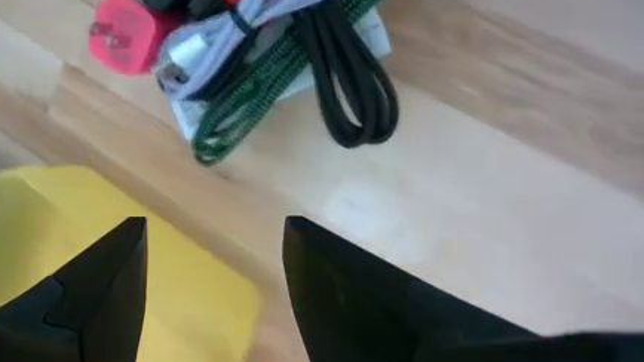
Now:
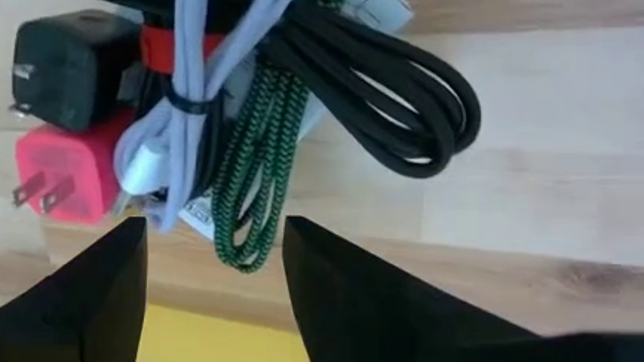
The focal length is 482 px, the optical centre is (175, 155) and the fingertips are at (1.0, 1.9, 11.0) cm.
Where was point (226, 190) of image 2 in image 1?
[220, 103]
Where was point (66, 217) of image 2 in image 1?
[109, 63]
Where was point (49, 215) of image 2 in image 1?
[100, 56]
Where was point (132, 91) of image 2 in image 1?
[198, 7]
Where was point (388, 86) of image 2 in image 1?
[354, 83]
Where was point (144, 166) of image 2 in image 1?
[190, 48]
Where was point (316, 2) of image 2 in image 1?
[341, 11]
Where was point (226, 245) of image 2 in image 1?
[199, 138]
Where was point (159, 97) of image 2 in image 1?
[222, 11]
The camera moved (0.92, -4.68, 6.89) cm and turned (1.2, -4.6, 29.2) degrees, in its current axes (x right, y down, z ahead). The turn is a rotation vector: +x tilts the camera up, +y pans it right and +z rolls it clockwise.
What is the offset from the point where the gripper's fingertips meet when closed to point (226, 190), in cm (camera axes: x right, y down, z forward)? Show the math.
In image 1: (220, 103)
Lens distortion: small
Without the rotation = (220, 103) rotated by (-1.2, 4.6, -29.2) degrees = (229, 87)
Disparity in y = 87 - 190 = -103 px
Pixels from centre = 87 - 155 = -68 px
Depth = (focal length * move down - pixels from centre * move ahead) / disparity = (482 * (-4.68) - (-68) * 6.89) / (-103) = (-2255.76 - (-468.52)) / (-103) = -1787.24 / (-103) = 17.4 cm
Right of the camera = (x - centre x) * depth / focal length = (226 - 175) * 17.4 / 482 = 1.8 cm
Down from the camera = (y - centre y) * depth / focal length = (190 - 155) * 17.4 / 482 = 1.3 cm
From the fingertips = (right, down, depth) - fingertips = (1.8, 1.3, 17.4) - (1.0, 1.9, 11.0) = (0.8, -0.6, 6.4) cm
Between the fingers? no
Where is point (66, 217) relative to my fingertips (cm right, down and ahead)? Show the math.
In image 1: (109, 63)
Lens distortion: small
Without the rotation = (109, 63) rotated by (-1.2, 4.6, -29.2) degrees = (113, 108)
Disparity in y = 108 - 217 = -109 px
Pixels from centre = 108 - 155 = -47 px
Depth = (focal length * move down - pixels from centre * move ahead) / disparity = (482 * (-4.68) - (-47) * 6.89) / (-109) = (-2255.76 - (-323.83)) / (-109) = -1931.93 / (-109) = 17.7 cm
Right of the camera = (x - centre x) * depth / focal length = (66 - 175) * 17.7 / 482 = -4.0 cm
Down from the camera = (y - centre y) * depth / focal length = (217 - 155) * 17.7 / 482 = 2.3 cm
From the fingertips = (right, down, depth) - fingertips = (-4.0, 2.3, 17.7) - (1.0, 1.9, 11.0) = (-5.0, 0.4, 6.7) cm
Between the fingers? no
